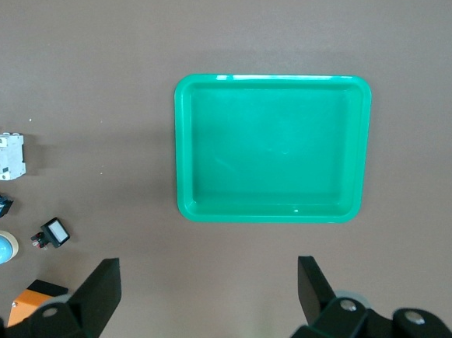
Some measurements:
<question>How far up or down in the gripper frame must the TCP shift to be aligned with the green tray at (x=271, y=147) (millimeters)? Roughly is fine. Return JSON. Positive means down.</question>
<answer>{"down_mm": -25}</answer>
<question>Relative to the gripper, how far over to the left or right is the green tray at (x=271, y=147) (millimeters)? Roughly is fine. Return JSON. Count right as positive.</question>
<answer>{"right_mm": 91}</answer>
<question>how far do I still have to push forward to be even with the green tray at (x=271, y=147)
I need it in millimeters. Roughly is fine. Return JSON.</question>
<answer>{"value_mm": 388}</answer>
